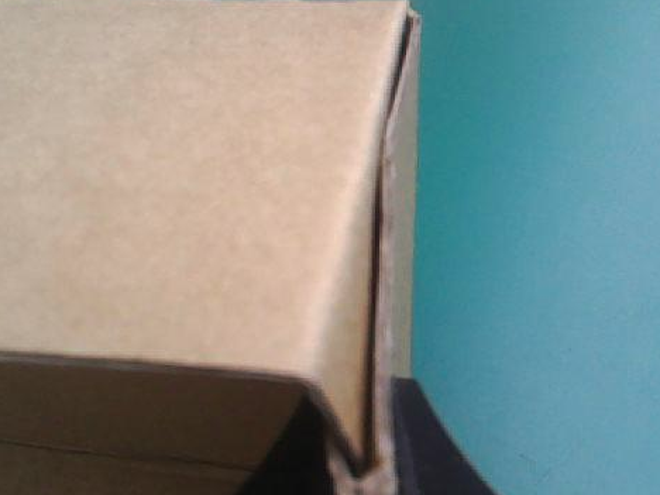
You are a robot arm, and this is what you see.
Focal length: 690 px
**Question:** whats closer to the camera pixel x=450, y=454 or pixel x=437, y=380
**Answer:** pixel x=450, y=454

**Question:** Any idea how far pixel x=514, y=295 is from pixel x=528, y=470? Round it.
**Answer:** around 7cm

**Question:** How much distance separates the camera from pixel x=467, y=199? Round it.
**Answer:** around 31cm

**Question:** I need to know which of pixel x=643, y=475 and pixel x=580, y=254 is farther from the camera.
**Answer:** pixel x=580, y=254

**Question:** Can you tell me which is farther away, pixel x=528, y=470 or pixel x=514, y=295?
**Answer:** pixel x=514, y=295

